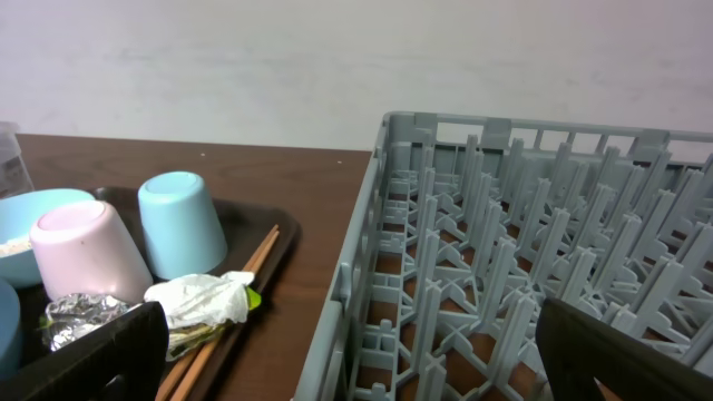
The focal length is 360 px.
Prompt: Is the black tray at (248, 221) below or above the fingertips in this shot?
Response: Above

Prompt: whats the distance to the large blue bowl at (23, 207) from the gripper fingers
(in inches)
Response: 16.3 inches

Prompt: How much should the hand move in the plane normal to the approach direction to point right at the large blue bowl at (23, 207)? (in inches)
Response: Left by 12.8 inches; down by 3.3 inches

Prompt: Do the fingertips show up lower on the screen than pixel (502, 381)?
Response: No

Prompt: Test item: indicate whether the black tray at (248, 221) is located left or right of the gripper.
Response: Left

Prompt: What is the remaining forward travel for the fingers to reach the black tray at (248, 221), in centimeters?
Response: 30.1 centimeters

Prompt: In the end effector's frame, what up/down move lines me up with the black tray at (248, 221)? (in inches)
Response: Down by 5.0 inches

